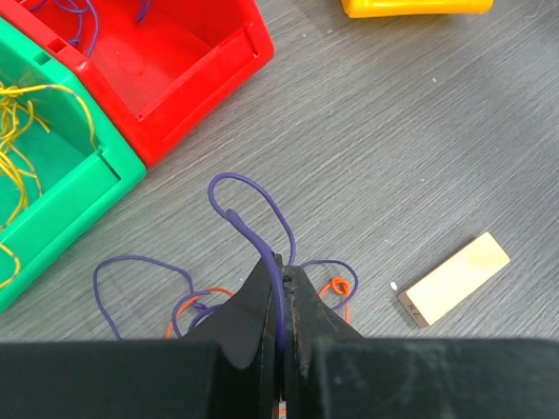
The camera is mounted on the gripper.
Q: Planning a pinch grasp: is the small wooden block narrower than the 0.52 inches finger gap? True or false?
A: False
Q: Please estimate how far the small wooden block at pixel (466, 270) lies from the red bin at pixel (168, 61). I need it in inches. Tell me briefly.
A: 9.7 inches or so.
